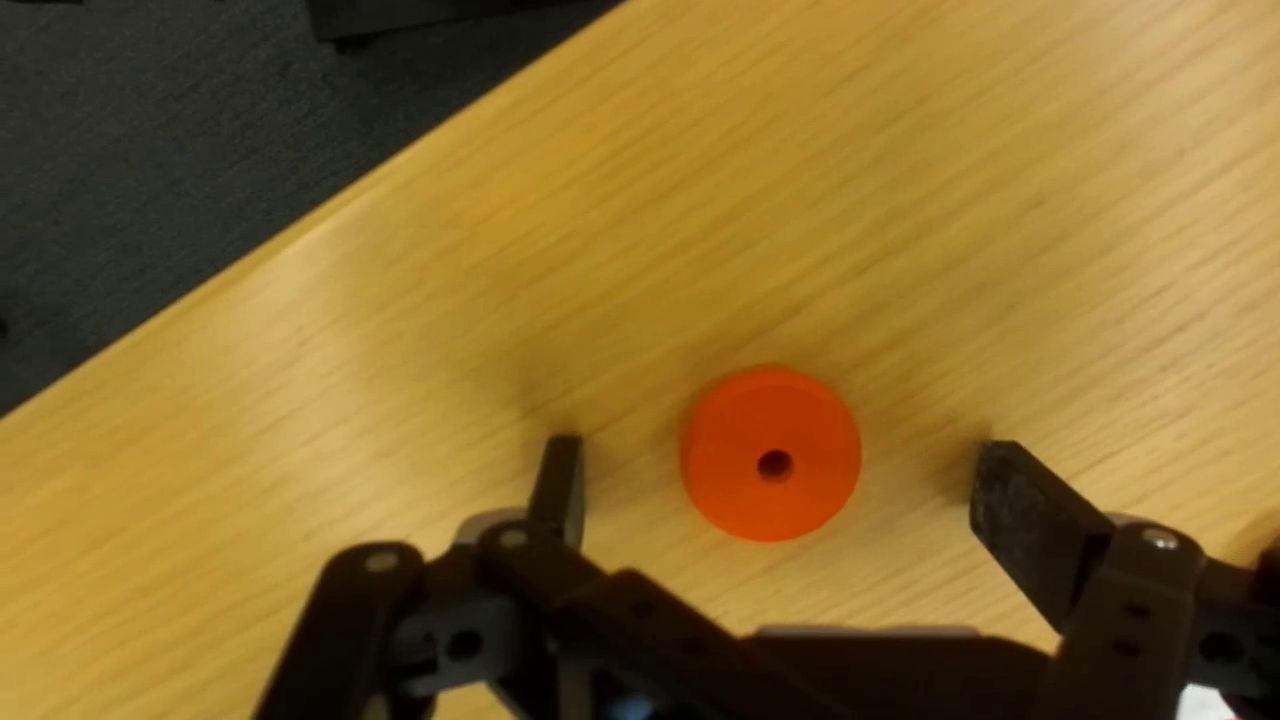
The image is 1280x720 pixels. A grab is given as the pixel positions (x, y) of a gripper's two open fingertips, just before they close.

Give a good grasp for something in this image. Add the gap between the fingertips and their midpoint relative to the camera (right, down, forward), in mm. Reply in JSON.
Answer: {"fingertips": [[640, 503], [896, 388]], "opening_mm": 59, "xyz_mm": [26, 17, 156]}

